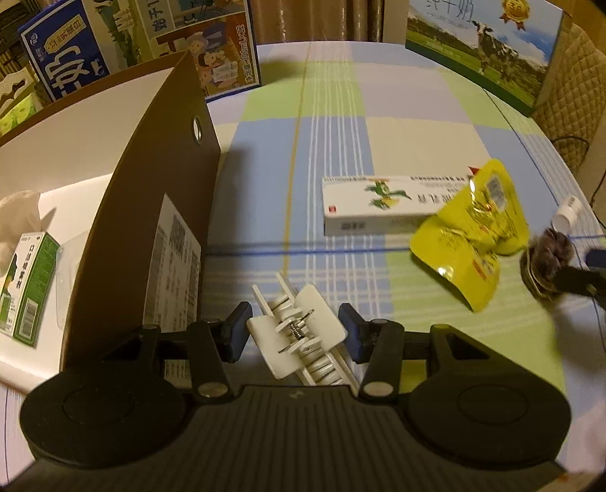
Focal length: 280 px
* **measured distance the surface at column 399, row 249 to the surface at column 349, row 50 (inches):** 16.1
* **lens-to-surface at column 349, row 50 distance (inches):** 16.5
* **the surface at column 406, row 257 camera depth (inches):** 7.9
